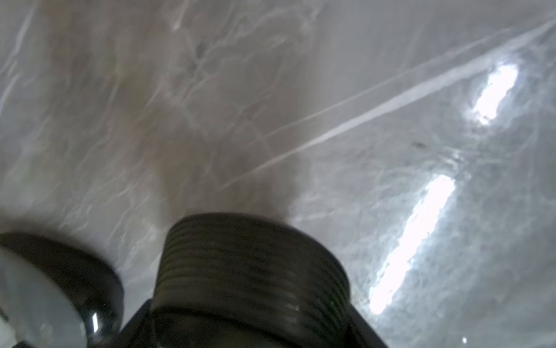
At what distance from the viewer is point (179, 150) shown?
0.408 feet

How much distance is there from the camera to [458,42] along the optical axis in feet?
0.326

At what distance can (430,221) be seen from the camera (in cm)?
12.5

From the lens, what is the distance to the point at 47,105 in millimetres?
122

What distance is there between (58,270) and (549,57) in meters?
0.231

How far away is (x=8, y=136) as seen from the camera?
0.432 ft

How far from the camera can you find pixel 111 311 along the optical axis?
14.6 centimetres

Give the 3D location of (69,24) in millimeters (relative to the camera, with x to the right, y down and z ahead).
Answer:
(-94, -63, 107)

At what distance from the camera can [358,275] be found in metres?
0.140

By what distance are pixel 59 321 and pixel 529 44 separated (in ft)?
0.766

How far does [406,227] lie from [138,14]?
14.4 centimetres

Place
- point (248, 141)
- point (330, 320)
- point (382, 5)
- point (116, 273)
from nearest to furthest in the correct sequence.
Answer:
point (330, 320), point (382, 5), point (248, 141), point (116, 273)

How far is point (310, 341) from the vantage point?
0.066 metres

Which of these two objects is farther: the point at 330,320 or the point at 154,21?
the point at 154,21

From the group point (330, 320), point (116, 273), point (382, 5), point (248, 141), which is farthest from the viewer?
point (116, 273)

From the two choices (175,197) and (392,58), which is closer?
(392,58)

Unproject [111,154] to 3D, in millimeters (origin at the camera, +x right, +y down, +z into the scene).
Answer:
(-87, -9, 129)

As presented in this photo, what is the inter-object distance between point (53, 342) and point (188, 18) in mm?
174

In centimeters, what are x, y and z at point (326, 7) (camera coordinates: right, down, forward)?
(1.7, -5.6, 9.8)

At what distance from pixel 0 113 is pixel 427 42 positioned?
20.6 centimetres

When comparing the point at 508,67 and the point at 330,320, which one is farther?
the point at 508,67

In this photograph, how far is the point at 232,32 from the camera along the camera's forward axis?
103mm

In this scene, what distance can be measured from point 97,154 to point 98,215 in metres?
0.036
